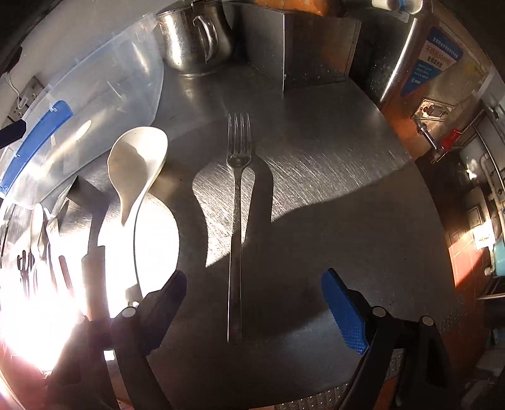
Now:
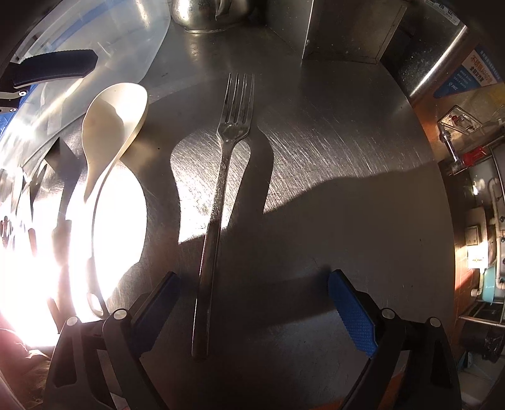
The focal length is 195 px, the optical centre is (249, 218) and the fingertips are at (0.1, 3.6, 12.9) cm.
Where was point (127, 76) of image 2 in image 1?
[140, 118]
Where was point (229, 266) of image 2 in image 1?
[252, 264]
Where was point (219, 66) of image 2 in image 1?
[216, 106]
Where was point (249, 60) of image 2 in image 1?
[240, 98]
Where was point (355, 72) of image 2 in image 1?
[328, 93]
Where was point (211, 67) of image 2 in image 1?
[210, 108]
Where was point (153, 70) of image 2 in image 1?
[161, 114]
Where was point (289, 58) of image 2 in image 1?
[273, 91]
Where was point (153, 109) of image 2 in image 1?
[171, 148]
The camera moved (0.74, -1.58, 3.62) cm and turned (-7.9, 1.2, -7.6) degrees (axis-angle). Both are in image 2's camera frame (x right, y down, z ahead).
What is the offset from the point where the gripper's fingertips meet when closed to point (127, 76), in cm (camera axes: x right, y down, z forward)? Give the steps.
Match in image 1: (140, 118)
Lens distortion: too large to triangulate
Depth by eye ≈ 13.4 cm
Right of the camera ≈ -13.0 cm
Down from the camera ≈ -15.2 cm
From the fingertips = (right, down, depth) − fingertips = (-13.0, -15.2, 13.4) − (0.1, 3.6, 12.9) = (-13.1, -18.8, 0.5) cm
Between the fingers? no
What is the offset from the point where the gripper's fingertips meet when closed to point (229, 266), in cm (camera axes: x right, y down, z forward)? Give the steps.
Match in image 1: (252, 264)
Lens distortion: small
Without the rotation = (252, 264) rotated by (7.9, -1.2, 7.6) degrees = (244, 236)
Parallax in y = 236 − 266 = -30 px
Pixels from centre = 236 − 218 = 18 px
Depth = (focal length × move down − pixels from centre × move ahead) ÷ parallax = (195 × (-1.58) − 18 × 3.62) ÷ (-30) = (-308.1 − 65.16) ÷ (-30) = -373.26 ÷ (-30) = 12.4 cm
Right of the camera = (x − centre x) × depth ÷ focal length = (229 − 249) × 12.4 ÷ 195 = -1.3 cm
Down from the camera = (y − centre y) × depth ÷ focal length = (266 − 218) × 12.4 ÷ 195 = 3.1 cm
From the fingertips = (right, down, depth) − fingertips = (-1.3, 3.1, 12.4) − (0.1, 3.6, 12.9) = (-1.4, -0.5, -0.5) cm
Between the fingers? yes
